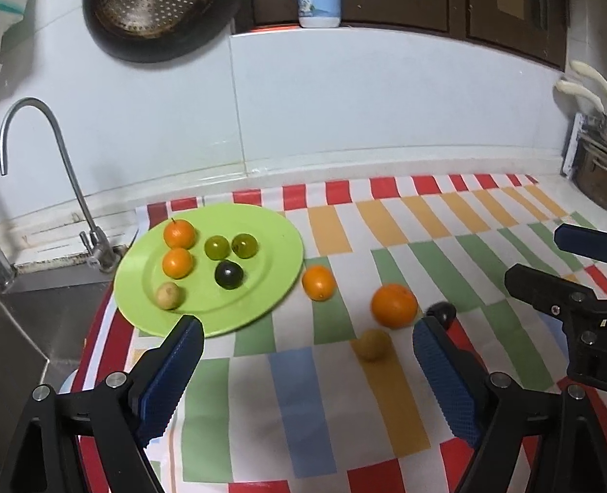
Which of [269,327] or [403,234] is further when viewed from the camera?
[403,234]

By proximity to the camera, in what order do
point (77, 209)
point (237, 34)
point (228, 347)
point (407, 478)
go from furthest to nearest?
point (77, 209), point (237, 34), point (228, 347), point (407, 478)

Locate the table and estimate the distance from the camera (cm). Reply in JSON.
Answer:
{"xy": [481, 220], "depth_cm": 37.2}

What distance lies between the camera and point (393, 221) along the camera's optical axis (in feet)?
1.250

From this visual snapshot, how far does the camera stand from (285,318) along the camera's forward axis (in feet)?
0.875

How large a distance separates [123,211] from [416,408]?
460 millimetres

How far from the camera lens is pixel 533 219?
0.367 m

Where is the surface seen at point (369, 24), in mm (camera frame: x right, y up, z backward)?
(102, 348, -366)

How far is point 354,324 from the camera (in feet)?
0.843

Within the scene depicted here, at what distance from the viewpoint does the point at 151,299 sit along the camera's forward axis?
27.9 cm

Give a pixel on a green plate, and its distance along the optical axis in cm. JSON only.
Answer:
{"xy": [262, 293], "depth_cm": 27.5}

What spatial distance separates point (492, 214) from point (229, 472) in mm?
452

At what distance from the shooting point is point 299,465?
16.2cm

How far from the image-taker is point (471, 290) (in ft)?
0.900

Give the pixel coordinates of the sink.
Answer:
[10, 337]

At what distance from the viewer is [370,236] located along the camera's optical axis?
0.357m

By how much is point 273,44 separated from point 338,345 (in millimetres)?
358

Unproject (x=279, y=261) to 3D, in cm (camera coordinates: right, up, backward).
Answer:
(-2.5, -1.6, -31.1)

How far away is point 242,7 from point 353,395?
1.609ft
